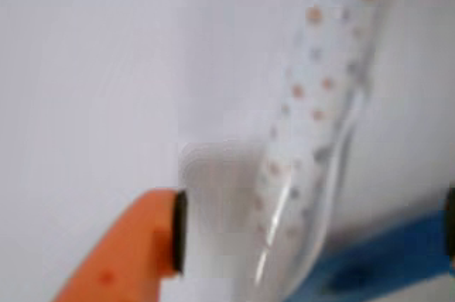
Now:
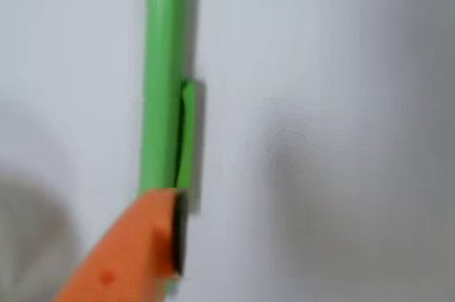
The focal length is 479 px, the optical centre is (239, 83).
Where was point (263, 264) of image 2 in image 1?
out of view
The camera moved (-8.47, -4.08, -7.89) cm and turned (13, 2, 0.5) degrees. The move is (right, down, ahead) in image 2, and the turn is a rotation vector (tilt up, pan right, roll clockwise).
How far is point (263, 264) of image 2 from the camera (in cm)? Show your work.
In image 1: out of view, so can't triangulate
Estimated depth ~ 12.9 cm
